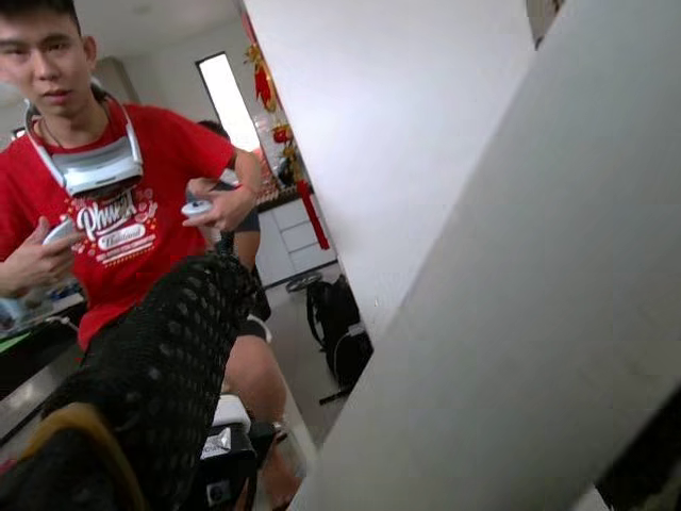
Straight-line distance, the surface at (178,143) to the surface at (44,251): 15 inches.
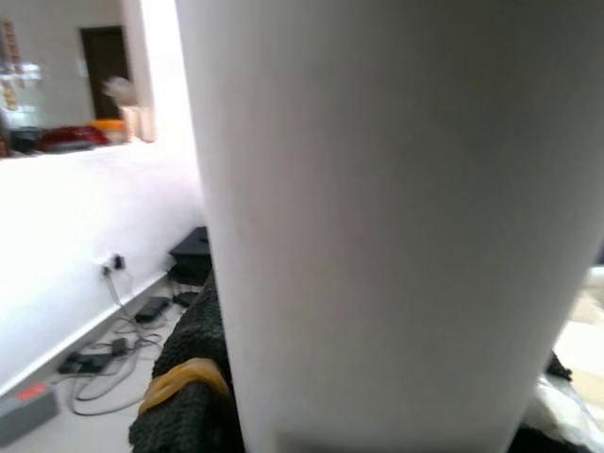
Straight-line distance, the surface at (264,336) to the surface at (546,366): 2 inches.
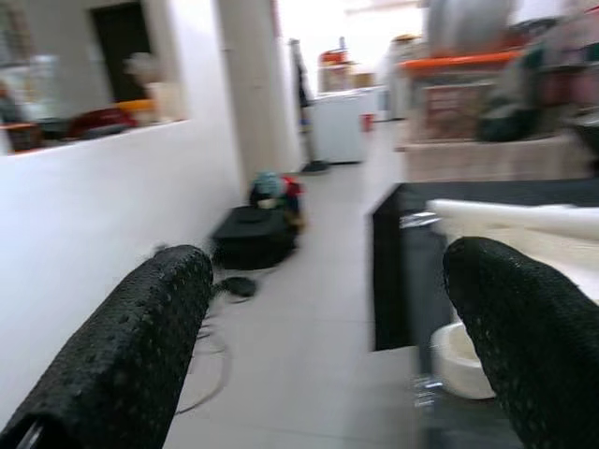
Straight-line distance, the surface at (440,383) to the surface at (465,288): 10 inches.
